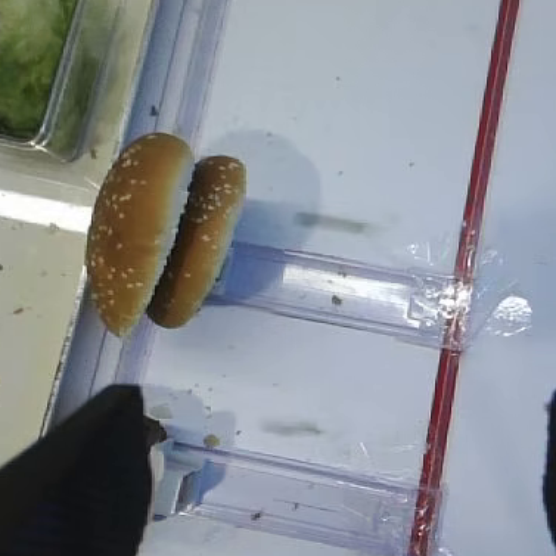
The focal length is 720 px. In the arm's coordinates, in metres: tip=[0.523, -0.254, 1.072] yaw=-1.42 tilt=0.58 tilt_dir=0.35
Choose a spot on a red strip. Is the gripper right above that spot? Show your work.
Red strip: pixel (440, 419)
Where the gripper would land: (407, 400)
Gap right in the image ≈ 0.017 m
Gap up in the image ≈ -0.010 m
Image right, in the arm's axes = (cos(yaw), sin(yaw)) = (cos(-1.42), sin(-1.42)) = (0.150, -0.989)
Image up, in the arm's axes = (-sin(yaw), cos(yaw)) = (0.989, 0.150)
Move = gap right × image right + gap up × image up = 0.017 × (0.150, -0.989) + (-0.010) × (0.989, 0.150) = (-0.007, -0.018) m
Target = tip + move = (0.523, -0.254) + (-0.007, -0.018) = (0.516, -0.272) m
Distance to move = √((-0.007)² + (-0.018)²) = 0.019 m
Lined up (within 0.02 m)? 0.019 < 0.02, so yes
